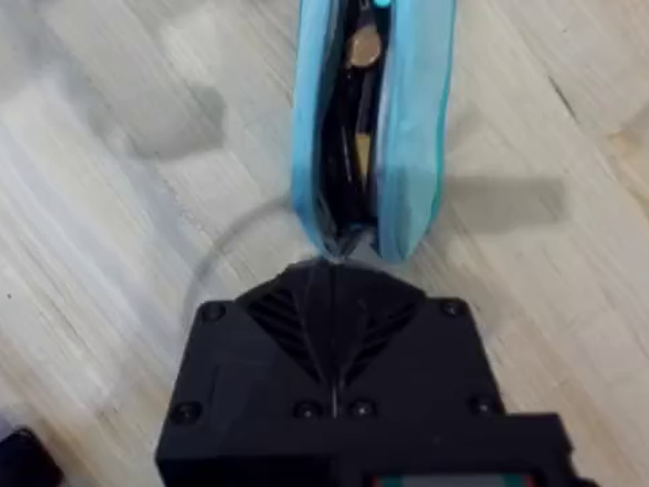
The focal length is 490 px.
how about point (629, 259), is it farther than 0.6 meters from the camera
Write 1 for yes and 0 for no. 0
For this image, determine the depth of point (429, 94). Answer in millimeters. About 219 millimeters
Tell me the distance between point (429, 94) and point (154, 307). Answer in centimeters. About 21.8 centimeters
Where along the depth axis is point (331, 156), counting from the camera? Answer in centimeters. About 26.9 centimeters
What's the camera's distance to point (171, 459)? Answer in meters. About 0.116 meters
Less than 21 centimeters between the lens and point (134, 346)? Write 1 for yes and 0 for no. 0
